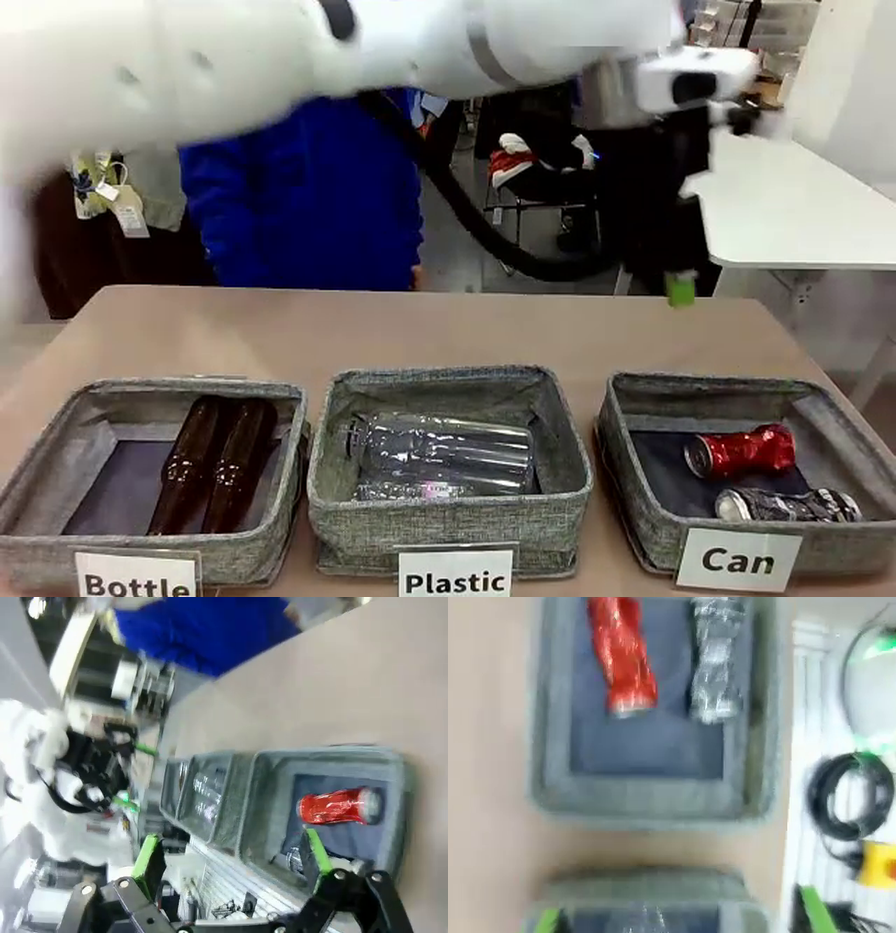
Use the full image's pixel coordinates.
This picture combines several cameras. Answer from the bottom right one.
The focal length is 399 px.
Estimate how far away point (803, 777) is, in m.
0.590
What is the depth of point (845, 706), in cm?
57.7
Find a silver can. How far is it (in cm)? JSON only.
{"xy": [715, 657], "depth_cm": 36.5}
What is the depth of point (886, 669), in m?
0.488
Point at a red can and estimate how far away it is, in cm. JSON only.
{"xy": [620, 651], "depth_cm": 34.9}
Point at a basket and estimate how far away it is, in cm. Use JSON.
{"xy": [654, 801], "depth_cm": 40.0}
